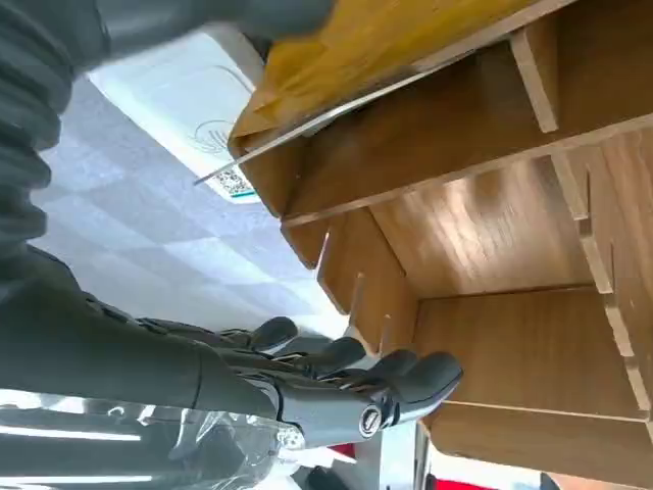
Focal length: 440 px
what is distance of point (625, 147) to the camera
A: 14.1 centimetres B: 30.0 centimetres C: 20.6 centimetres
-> A
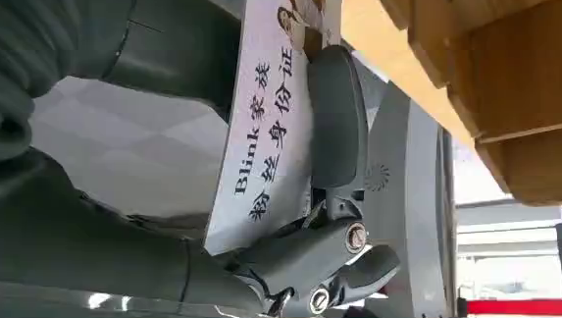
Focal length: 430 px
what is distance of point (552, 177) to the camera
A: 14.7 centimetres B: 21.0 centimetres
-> A
